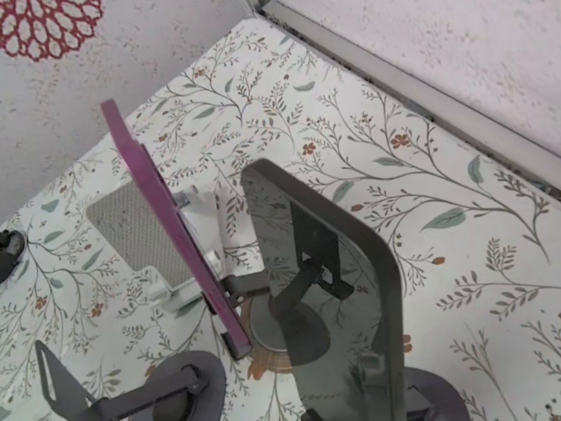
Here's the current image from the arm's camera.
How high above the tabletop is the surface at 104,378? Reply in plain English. It's 0.0 centimeters up.
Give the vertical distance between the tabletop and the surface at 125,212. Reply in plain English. Its height is 8.3 centimeters.
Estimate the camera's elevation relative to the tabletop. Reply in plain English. It's 28.1 centimeters up.
